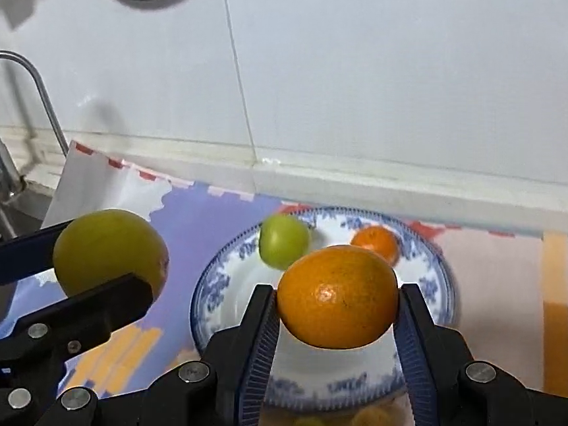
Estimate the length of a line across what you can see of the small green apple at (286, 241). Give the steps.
Actual size ~ 4.6 cm
Opposite edges: (257, 239), (309, 244)
Apparent size = sqrt((309 - 257)**2 + (244 - 239)**2) = 52 px
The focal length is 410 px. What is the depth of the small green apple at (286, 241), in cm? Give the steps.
Distance from the camera = focal length * actual size / apparent size = 410 * 4.6 / 52 = 36.3 cm
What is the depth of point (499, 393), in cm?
6.7
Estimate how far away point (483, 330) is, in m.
0.293
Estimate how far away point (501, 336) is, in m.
0.285
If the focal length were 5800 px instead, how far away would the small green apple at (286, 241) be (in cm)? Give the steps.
Distance from the camera = focal length * actual size / apparent size = 5800 * 4.6 / 52 = 513.1 cm
